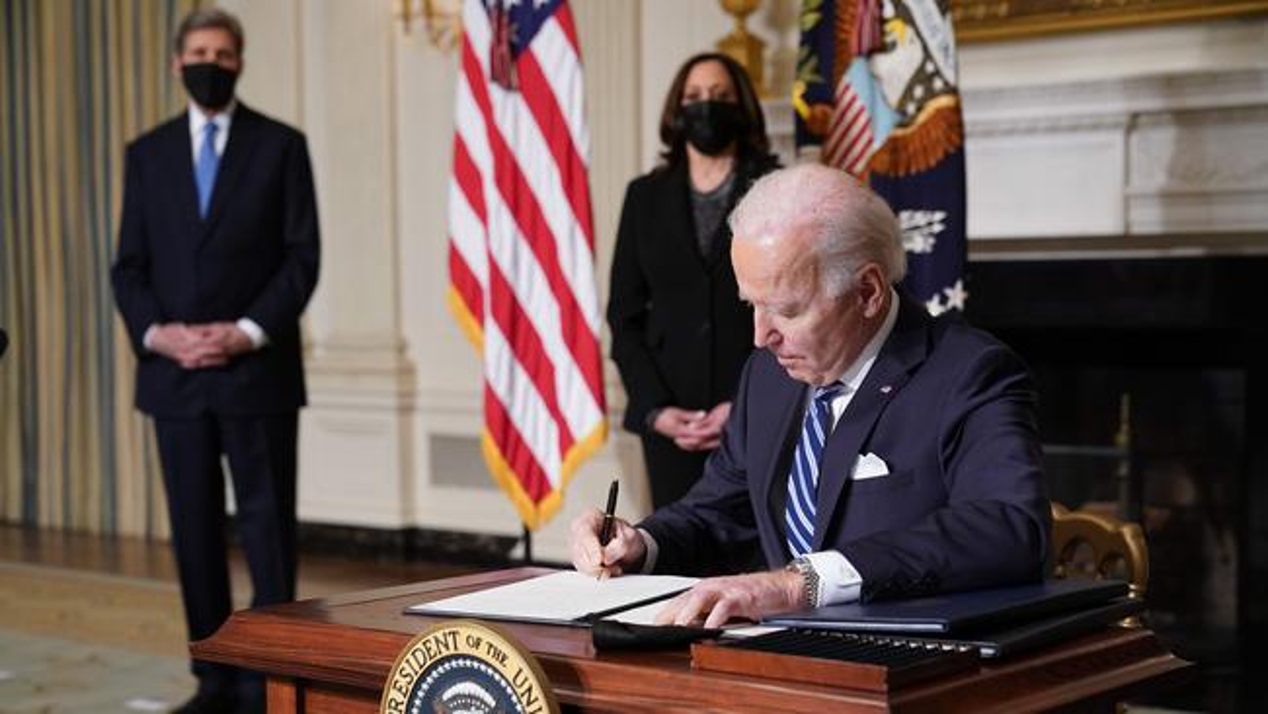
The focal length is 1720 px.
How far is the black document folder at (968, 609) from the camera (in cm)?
179.8
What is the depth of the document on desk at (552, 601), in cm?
206.1
